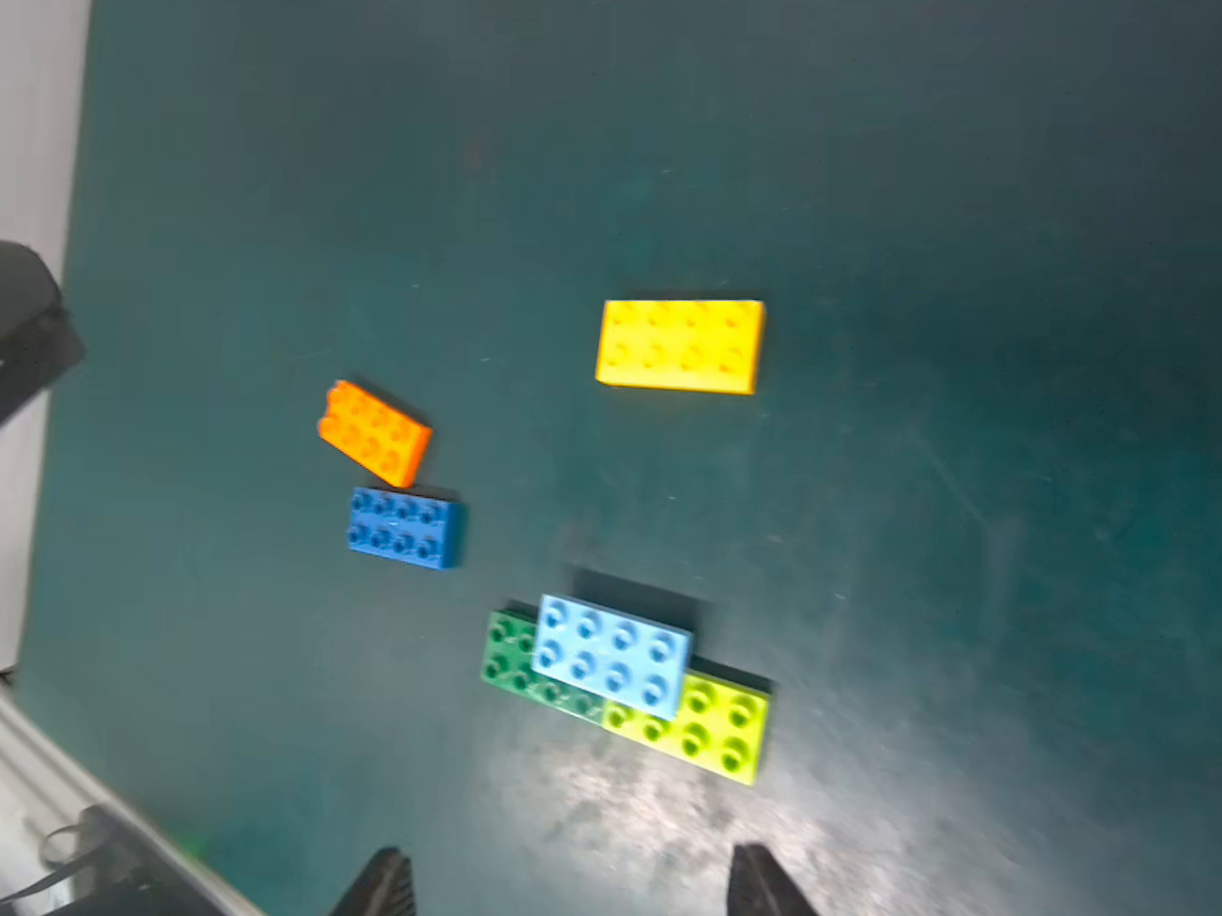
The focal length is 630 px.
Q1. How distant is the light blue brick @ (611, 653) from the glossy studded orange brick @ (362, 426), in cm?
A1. About 17.9 cm.

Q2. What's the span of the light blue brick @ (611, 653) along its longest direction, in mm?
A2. close to 64 mm

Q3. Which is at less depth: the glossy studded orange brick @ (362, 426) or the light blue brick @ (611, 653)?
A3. That's the light blue brick.

